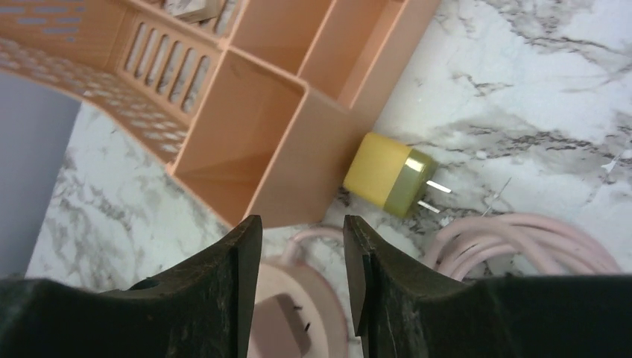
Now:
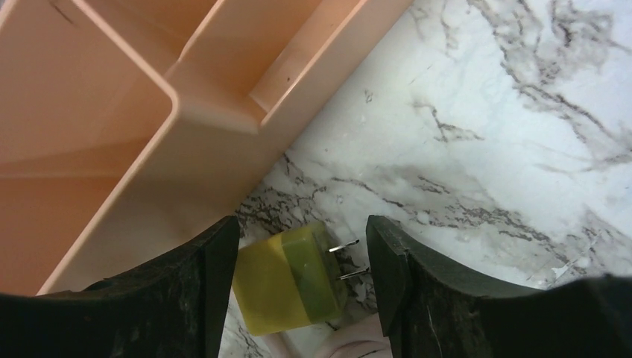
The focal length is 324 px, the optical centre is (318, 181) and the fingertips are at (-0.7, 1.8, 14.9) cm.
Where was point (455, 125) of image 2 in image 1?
[488, 82]
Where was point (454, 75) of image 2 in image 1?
[478, 49]
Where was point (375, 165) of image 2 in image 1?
[434, 127]
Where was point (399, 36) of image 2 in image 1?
[431, 36]
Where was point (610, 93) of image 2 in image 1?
[606, 22]
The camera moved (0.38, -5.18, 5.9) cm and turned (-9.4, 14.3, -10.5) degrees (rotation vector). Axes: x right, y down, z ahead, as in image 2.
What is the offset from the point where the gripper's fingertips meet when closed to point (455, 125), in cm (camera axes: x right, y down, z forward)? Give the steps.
Same point in image 1: (488, 82)
Lens distortion: small
Corrected for the turn = (488, 82) rotated by (9.4, -14.3, 10.5) degrees = (420, 59)
Parallax in y = 59 − 125 = -66 px
Pixels from centre = 59 − 181 = -122 px
Depth = (focal length × move down − pixels from centre × move ahead) / parallax = (324 × (-5.18) − (-122) × 5.9) / (-66) = (-1678.32 − (-719.8)) / (-66) = -958.52 / (-66) = 14.5 cm
Right of the camera = (x − centre x) × depth / focal length = (455 − 318) × 14.5 / 324 = 6.1 cm
Down from the camera = (y − centre y) × depth / focal length = (125 − 181) × 14.5 / 324 = -2.5 cm
From the fingertips = (right, down, depth) − fingertips = (6.1, -2.5, 14.5) − (-0.7, 1.8, 14.9) = (6.8, -4.3, -0.4) cm
Is that point where the fingertips would close? no
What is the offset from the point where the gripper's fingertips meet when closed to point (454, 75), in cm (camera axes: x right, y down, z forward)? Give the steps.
Same point in image 1: (478, 49)
Lens distortion: small
Corrected for the turn = (478, 49) rotated by (9.4, -14.3, 10.5) degrees = (420, 23)
Parallax in y = 23 − 75 = -52 px
Pixels from centre = 23 − 181 = -158 px
Depth = (focal length × move down − pixels from centre × move ahead) / parallax = (324 × (-5.18) − (-158) × 5.9) / (-52) = (-1678.32 − (-932.2)) / (-52) = -746.12 / (-52) = 14.3 cm
Right of the camera = (x − centre x) × depth / focal length = (454 − 318) × 14.3 / 324 = 6.0 cm
Down from the camera = (y − centre y) × depth / focal length = (75 − 181) × 14.3 / 324 = -4.7 cm
From the fingertips = (right, down, depth) − fingertips = (6.0, -4.7, 14.3) − (-0.7, 1.8, 14.9) = (6.7, -6.5, -0.6) cm
Is that point where the fingertips would close? no
